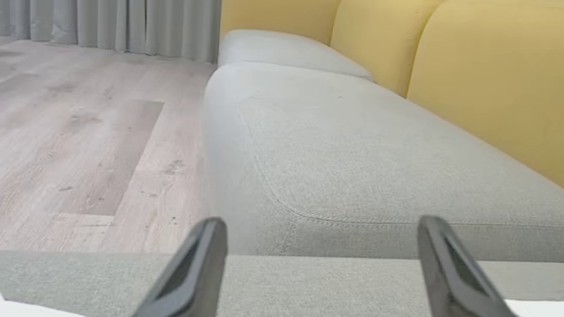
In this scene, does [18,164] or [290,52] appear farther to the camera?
[290,52]

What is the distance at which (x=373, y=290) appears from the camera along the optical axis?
356 millimetres

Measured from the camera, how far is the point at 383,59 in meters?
1.88

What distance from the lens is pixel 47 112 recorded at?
6.299 feet

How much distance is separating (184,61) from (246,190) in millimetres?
2909

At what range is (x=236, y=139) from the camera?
0.88 meters

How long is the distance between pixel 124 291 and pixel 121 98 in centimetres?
208.0

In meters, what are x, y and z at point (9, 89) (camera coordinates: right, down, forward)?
(-1.172, -0.293, 2.168)

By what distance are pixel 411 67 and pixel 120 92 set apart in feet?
4.62

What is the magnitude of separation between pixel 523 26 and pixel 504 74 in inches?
4.33

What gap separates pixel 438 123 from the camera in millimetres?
1072

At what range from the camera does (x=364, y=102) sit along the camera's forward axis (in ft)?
3.64

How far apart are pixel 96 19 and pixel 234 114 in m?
2.81

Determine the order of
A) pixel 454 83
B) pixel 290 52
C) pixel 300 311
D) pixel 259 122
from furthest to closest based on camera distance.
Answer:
1. pixel 290 52
2. pixel 454 83
3. pixel 259 122
4. pixel 300 311

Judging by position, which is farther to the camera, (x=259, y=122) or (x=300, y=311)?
(x=259, y=122)

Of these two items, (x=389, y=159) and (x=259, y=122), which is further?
(x=259, y=122)

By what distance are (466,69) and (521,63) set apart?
0.784 ft

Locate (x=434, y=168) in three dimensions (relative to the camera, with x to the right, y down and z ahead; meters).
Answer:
(0.231, 0.015, 0.712)

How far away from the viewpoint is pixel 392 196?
0.62m

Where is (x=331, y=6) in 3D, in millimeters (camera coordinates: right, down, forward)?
(281, -845, 2726)

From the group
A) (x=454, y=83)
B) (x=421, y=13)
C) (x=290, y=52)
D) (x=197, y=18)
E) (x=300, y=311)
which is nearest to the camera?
(x=300, y=311)

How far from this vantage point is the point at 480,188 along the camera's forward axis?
68.0cm

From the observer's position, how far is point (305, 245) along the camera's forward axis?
1.854ft
